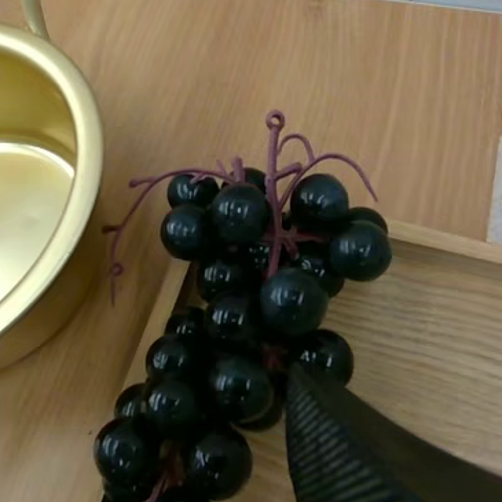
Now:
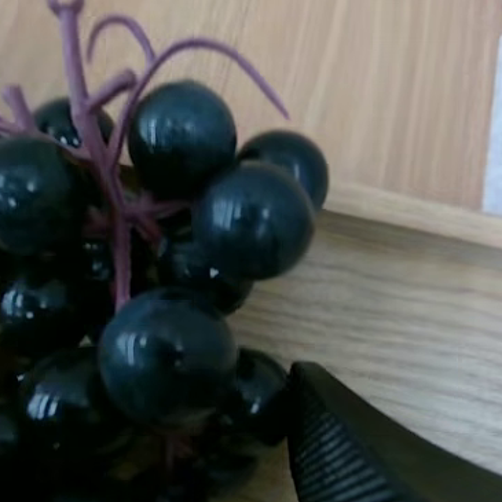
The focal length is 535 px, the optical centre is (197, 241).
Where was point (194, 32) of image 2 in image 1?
[297, 128]
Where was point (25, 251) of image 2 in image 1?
[233, 237]
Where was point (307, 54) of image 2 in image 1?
[371, 144]
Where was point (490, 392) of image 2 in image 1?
[488, 353]
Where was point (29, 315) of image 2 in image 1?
[228, 272]
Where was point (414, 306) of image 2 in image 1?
[439, 298]
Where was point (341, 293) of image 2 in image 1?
[393, 289]
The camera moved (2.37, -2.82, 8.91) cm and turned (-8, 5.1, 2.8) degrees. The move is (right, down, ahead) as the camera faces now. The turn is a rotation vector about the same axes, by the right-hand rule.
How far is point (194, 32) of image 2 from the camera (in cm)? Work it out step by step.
In image 1: (297, 128)
Lens distortion: small
With the camera's turn undone = (297, 128) rotated by (8, -5.1, -2.8) degrees = (244, 45)
Shift in x = 244 − 194 = 50 px
Pixels from centre = 244 − 197 = 47 px
Depth = (focal length × move right − pixels from centre × move ahead) / shift = (535 × 2.37 − 47 × 8.91) / 50 = (1267.95 − 418.77) / 50 = 849.18 / 50 = 17.0 cm
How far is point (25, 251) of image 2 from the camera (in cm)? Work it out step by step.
In image 1: (233, 237)
Lens distortion: small
With the camera's turn undone = (233, 237) rotated by (8, -5.1, -2.8) degrees = (183, 161)
Shift in x = 183 − 25 = 158 px
Pixels from centre = 183 − 197 = -14 px
Depth = (focal length × move right − pixels from centre × move ahead) / shift = (535 × 2.37 − (-14) × 8.91) / 158 = (1267.95 − (-124.74)) / 158 = 1392.69 / 158 = 8.8 cm
